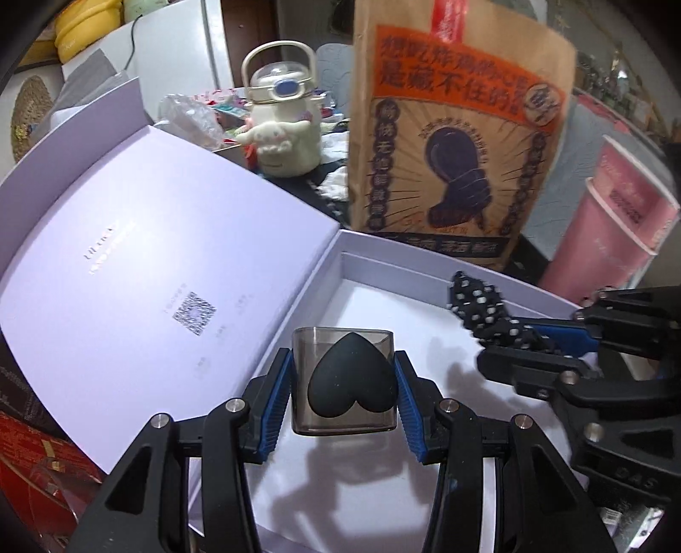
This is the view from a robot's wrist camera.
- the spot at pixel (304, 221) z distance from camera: 17.8 cm
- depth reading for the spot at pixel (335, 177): 31.7 cm
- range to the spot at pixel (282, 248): 16.2 cm
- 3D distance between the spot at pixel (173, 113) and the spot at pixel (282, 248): 22.9 cm
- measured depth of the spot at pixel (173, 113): 19.8 cm
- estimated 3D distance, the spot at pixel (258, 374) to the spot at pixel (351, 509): 10.8 cm
